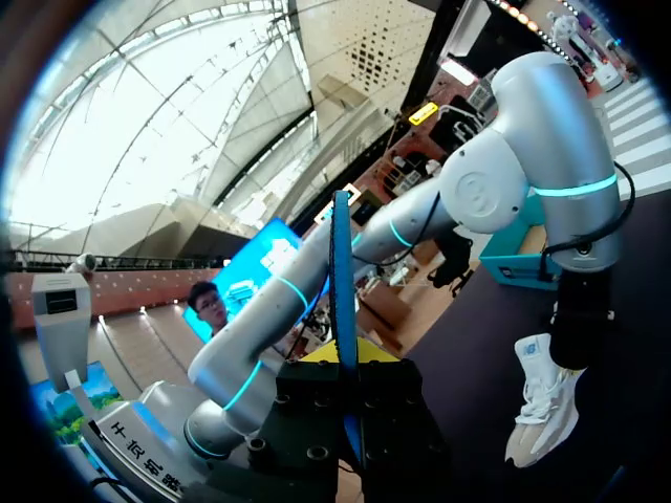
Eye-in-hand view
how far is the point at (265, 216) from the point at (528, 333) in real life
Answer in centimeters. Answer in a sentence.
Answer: In the real scene, the point at (528, 333) and the point at (265, 216) are separated by 666.8 centimeters, point to point.
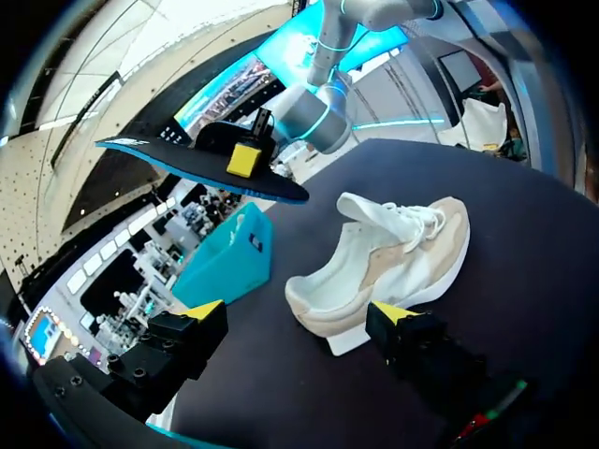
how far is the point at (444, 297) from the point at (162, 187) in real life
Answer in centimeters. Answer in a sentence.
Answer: In the real scene, the point at (162, 187) and the point at (444, 297) are separated by 901.0 centimeters, point to point.
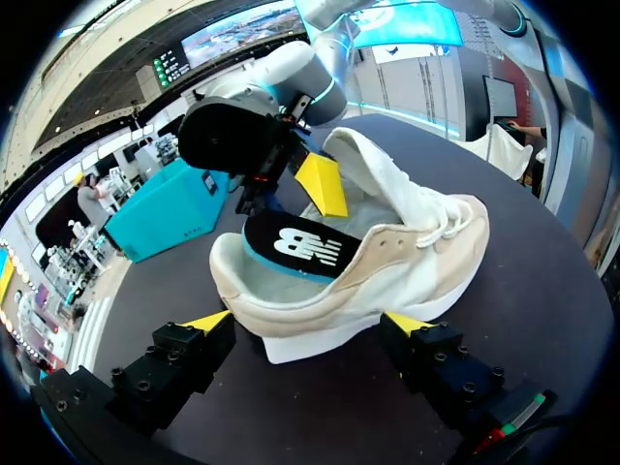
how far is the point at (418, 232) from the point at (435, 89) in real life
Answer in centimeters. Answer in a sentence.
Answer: In the real scene, the point at (435, 89) and the point at (418, 232) are separated by 387.4 centimeters, point to point.
